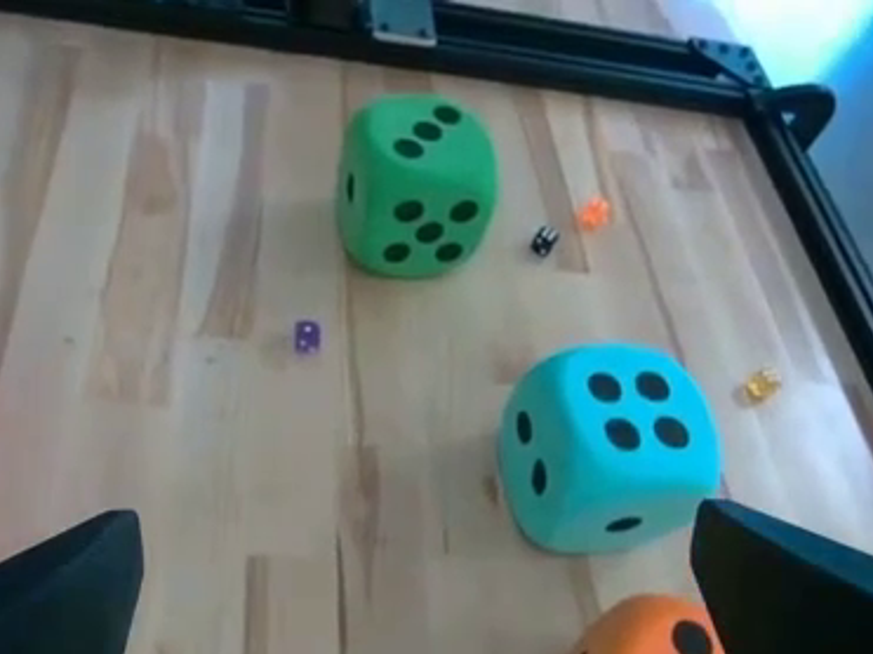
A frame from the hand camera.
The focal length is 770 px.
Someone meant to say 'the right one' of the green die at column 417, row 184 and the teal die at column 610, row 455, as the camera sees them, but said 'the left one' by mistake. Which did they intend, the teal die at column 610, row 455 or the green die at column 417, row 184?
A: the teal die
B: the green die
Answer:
A
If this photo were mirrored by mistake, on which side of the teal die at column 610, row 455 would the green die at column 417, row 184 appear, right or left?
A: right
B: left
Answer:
A
